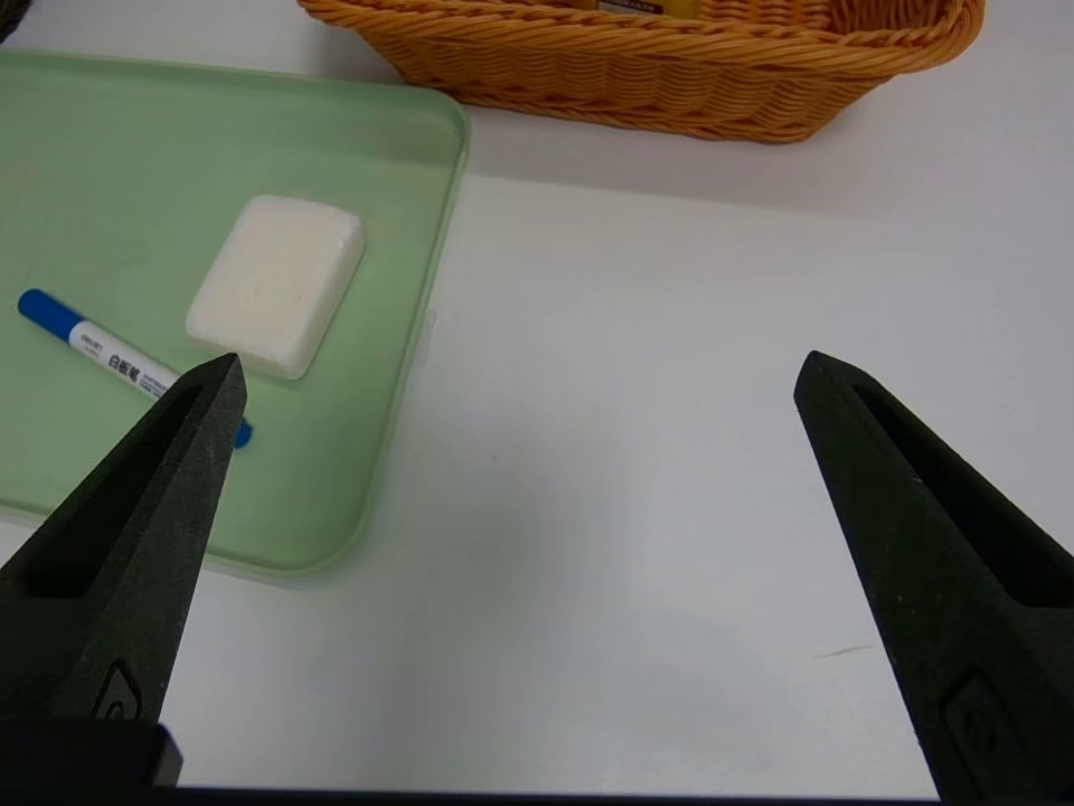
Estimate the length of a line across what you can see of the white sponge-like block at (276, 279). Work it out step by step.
Physical size ≈ 6.1 cm
Endpoints: (220, 252), (336, 308)
Size in the image = √((336 - 220)² + (308 - 252)²) = 129 px
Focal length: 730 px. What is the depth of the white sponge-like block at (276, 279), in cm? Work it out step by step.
Depth = focal length × physical size / size in the image = 730 × 6.1 / 129 = 34.5 cm
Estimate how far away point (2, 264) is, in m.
0.391
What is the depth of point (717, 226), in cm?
36.0
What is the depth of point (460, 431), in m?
0.332
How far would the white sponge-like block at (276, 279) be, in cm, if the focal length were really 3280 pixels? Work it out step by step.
Depth = focal length × physical size / size in the image = 3280 × 6.1 / 129 = 155.1 cm
